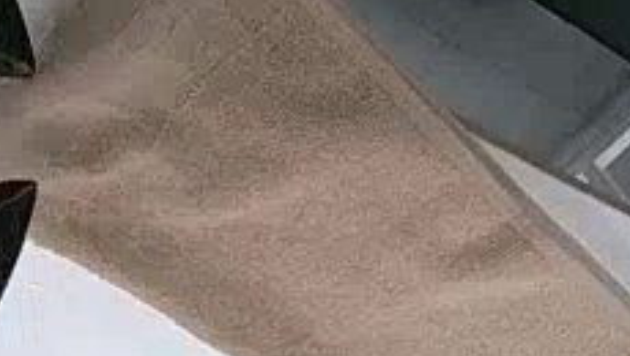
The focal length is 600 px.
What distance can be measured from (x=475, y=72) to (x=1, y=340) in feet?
3.280

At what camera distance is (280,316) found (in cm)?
34.0

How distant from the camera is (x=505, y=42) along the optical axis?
114.3 centimetres

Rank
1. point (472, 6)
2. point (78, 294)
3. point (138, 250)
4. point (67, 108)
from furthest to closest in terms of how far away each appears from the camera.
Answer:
point (472, 6) > point (78, 294) > point (138, 250) > point (67, 108)

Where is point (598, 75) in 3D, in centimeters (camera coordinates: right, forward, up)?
(53.9, 120.4, 20.1)

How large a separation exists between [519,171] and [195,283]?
173 millimetres

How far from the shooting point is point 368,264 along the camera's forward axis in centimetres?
31.9

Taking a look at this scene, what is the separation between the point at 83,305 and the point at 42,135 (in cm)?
14.6

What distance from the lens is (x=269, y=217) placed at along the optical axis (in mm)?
290

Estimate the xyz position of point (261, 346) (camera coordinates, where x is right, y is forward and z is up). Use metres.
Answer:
(-0.032, 0.350, -0.096)

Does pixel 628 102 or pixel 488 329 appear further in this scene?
pixel 628 102

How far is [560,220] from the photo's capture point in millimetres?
328

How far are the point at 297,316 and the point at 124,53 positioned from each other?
0.605 ft

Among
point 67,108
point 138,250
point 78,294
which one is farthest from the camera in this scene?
point 78,294

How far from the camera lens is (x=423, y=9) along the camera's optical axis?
108.3 cm

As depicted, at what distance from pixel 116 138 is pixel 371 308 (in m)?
0.174

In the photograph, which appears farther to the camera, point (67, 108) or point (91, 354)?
point (91, 354)

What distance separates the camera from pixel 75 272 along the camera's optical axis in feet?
1.080

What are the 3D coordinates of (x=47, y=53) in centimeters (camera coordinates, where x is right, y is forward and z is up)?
(-10.5, 21.9, 4.9)

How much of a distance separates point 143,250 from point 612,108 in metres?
1.174

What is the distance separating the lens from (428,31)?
1.110m

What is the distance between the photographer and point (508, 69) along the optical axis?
1.176 metres

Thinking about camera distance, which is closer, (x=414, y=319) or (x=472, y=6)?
(x=414, y=319)
